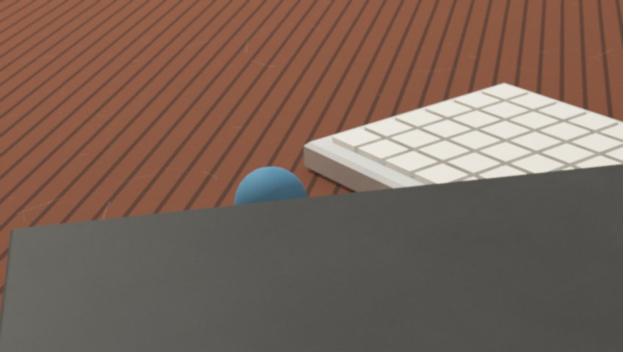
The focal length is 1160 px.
camera range to the spot at (29, 234) = 11 inches
the spot at (116, 130) camera distance = 24 inches
closest between the spot at (87, 323) and the spot at (594, 87) = the spot at (87, 323)
depth of the spot at (175, 226) = 11 inches
camera range to the spot at (339, 287) = 10 inches
